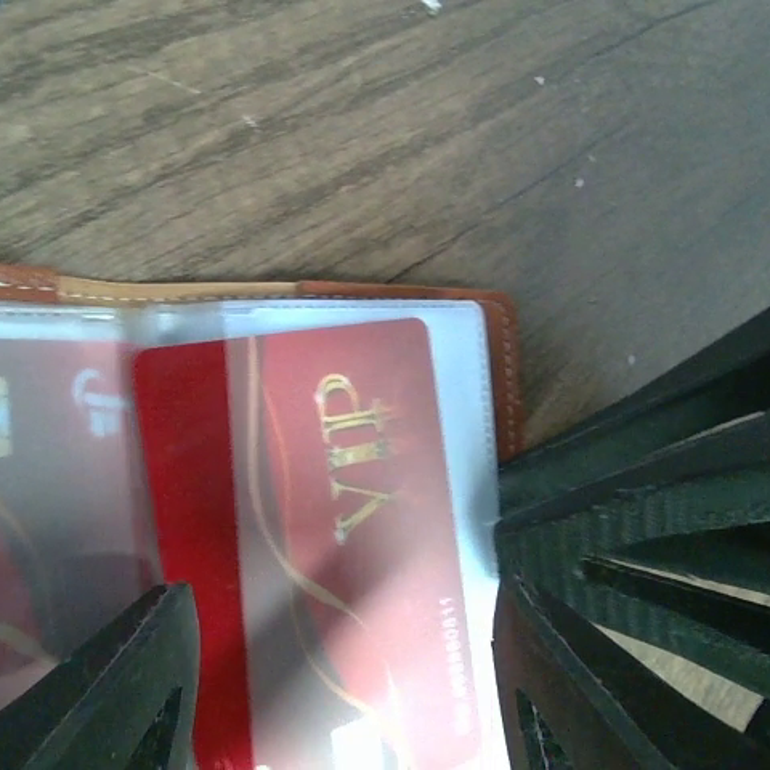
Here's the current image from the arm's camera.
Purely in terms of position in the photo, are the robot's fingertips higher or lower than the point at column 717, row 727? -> higher
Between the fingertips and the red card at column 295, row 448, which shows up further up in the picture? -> the red card at column 295, row 448
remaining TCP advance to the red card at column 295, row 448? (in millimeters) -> 21 millimeters
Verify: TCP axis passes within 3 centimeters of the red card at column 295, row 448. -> yes
